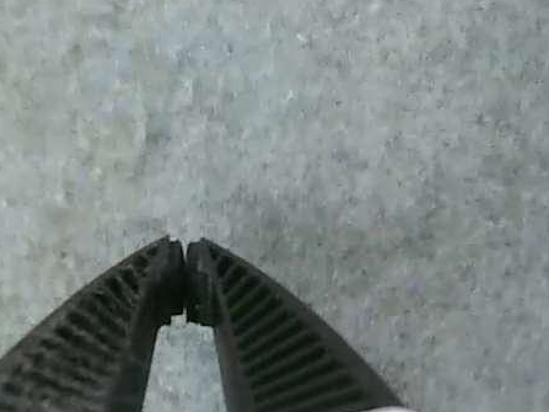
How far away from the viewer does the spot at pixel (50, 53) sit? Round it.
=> 0.15 m
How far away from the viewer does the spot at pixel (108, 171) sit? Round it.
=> 0.15 m
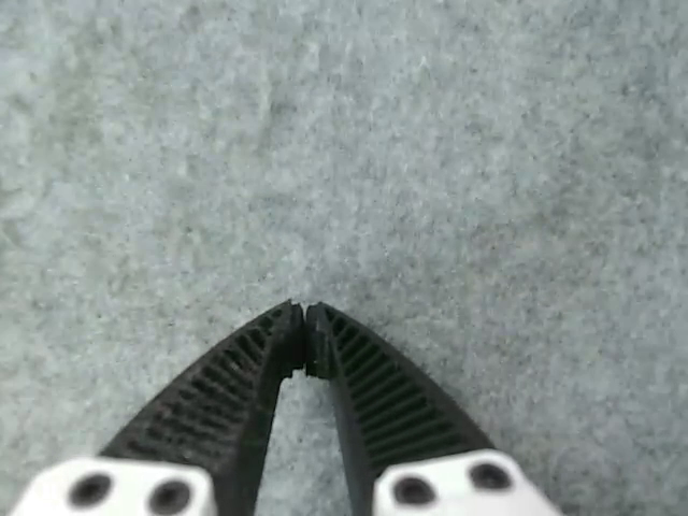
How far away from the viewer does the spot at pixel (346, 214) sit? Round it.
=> 0.13 m
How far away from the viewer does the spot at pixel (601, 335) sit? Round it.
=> 0.13 m
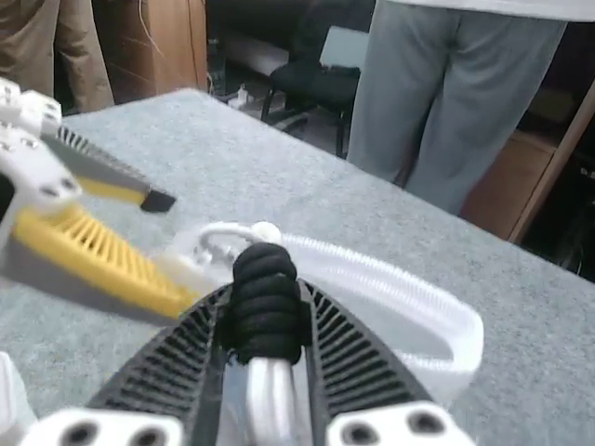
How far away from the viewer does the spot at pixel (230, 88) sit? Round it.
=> 2.22 m
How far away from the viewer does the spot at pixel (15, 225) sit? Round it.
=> 0.14 m
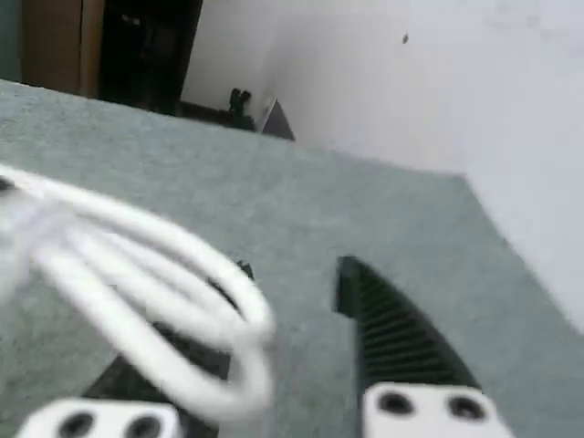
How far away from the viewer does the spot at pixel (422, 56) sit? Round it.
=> 0.87 m
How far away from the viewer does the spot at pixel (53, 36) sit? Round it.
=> 0.94 m
